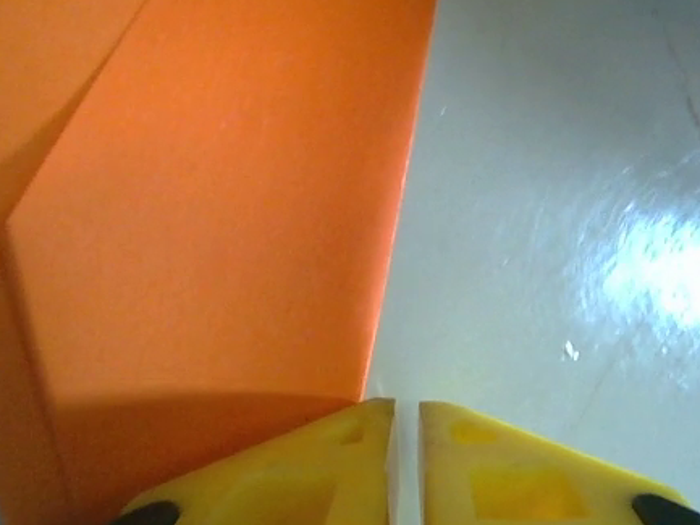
- Determine if the paper near (198, 167) is positioned left of the end effector.
- Yes
- What's the depth of the paper near (198, 167) in this frame? A rough figure will do. Tell me briefly.
- 7 cm.
- Say whether I should move up or down, in my camera's view, to point at the paper near (198, 167). Tell me briefly.
- Move up in the image.
